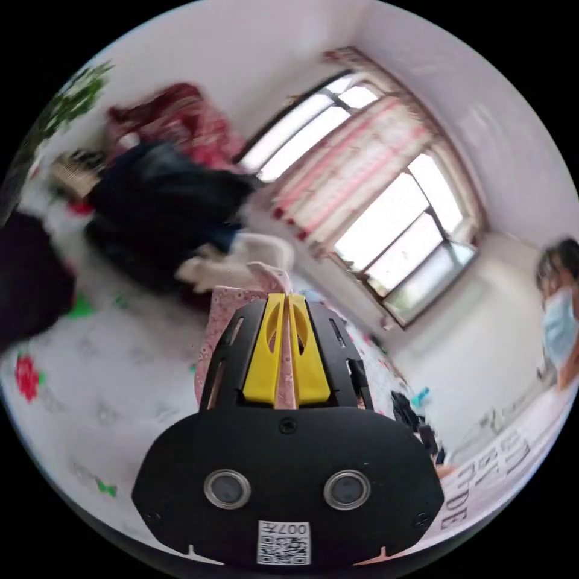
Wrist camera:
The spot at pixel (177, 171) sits 25.4 centimetres from the camera.
